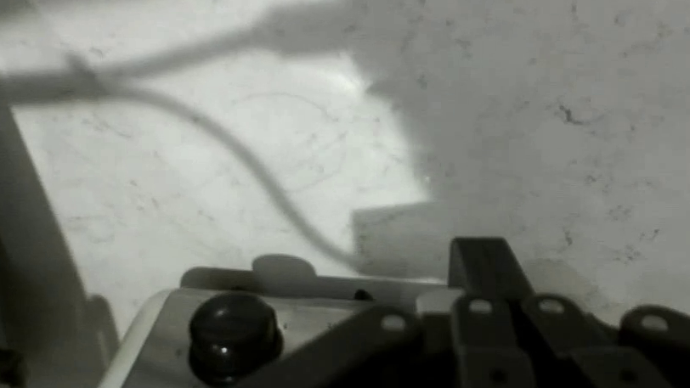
the point at [97, 19] depth (from camera): 19cm
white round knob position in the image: no white round knob in this image
more distant: the black knob or the point at [544, 261]: the point at [544, 261]
